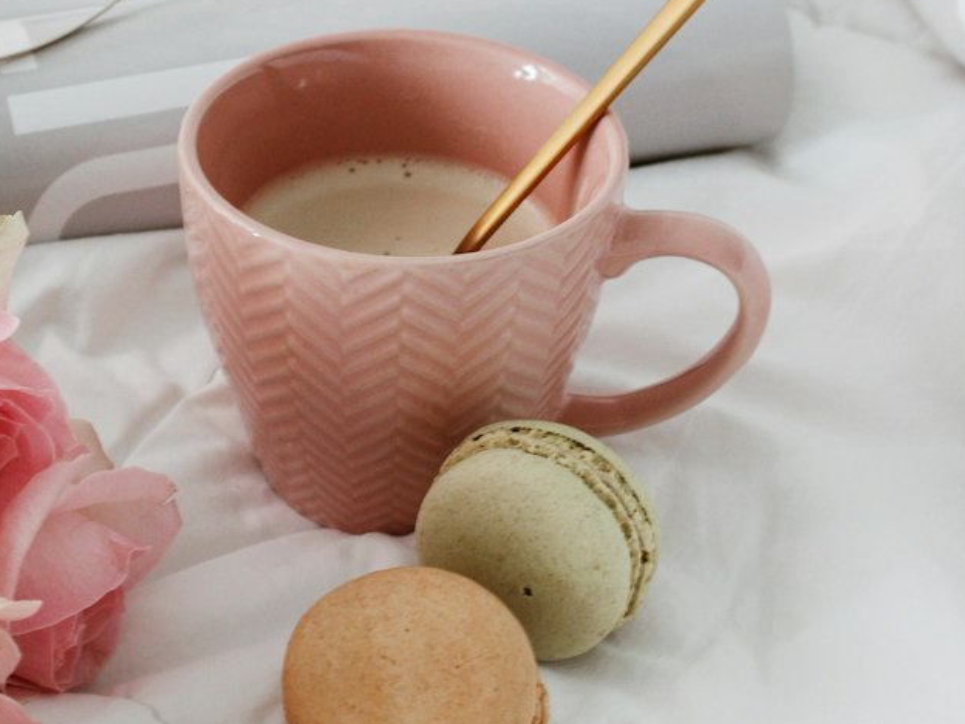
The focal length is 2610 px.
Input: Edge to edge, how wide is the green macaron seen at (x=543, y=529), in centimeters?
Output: 4.3 cm
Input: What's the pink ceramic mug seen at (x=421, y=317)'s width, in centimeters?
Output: 9.6 cm
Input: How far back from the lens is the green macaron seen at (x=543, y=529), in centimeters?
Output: 46.8 cm
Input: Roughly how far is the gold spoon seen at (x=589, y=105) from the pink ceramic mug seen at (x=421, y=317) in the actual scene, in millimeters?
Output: 53 mm
